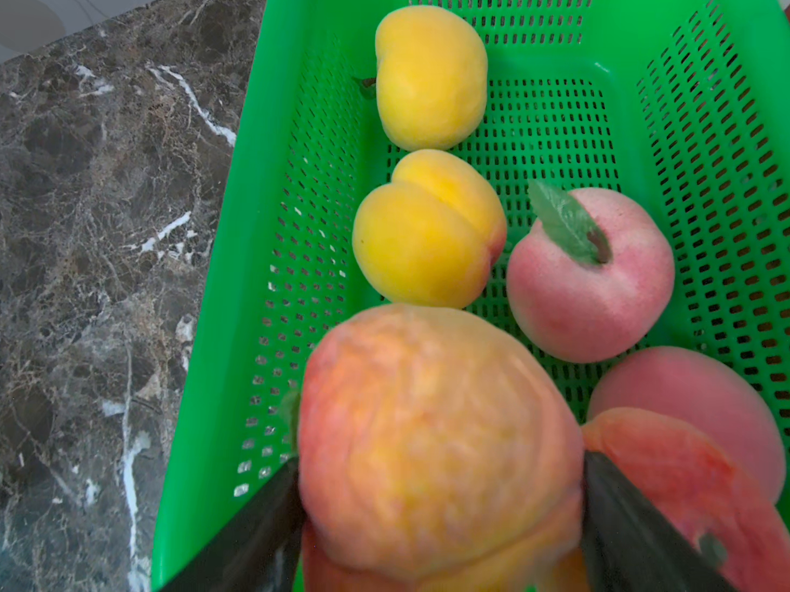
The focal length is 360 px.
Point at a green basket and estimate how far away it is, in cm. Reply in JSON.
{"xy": [655, 95], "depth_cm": 25.0}
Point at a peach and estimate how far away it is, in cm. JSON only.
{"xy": [442, 451], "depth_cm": 6.7}
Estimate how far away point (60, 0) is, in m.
0.353
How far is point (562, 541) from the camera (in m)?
0.077
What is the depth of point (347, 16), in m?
0.238
